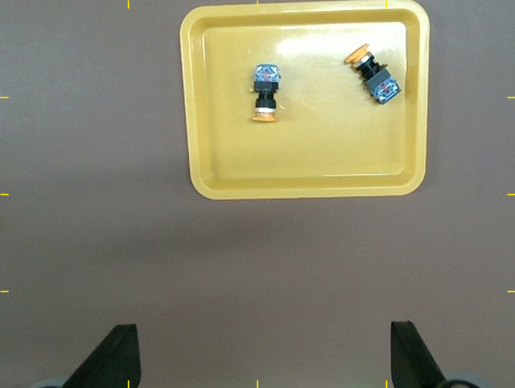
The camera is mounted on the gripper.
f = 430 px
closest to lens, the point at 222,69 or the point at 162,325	The point at 222,69
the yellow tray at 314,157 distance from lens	0.619 m
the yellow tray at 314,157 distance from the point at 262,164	0.077 m
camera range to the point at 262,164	0.632 m
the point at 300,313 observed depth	0.680 m
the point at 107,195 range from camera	0.671 m
